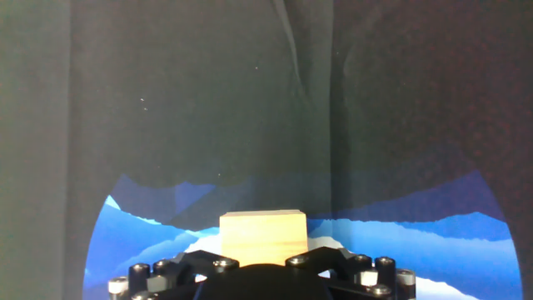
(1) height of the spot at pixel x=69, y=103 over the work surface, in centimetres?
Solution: roughly 0.0 centimeters
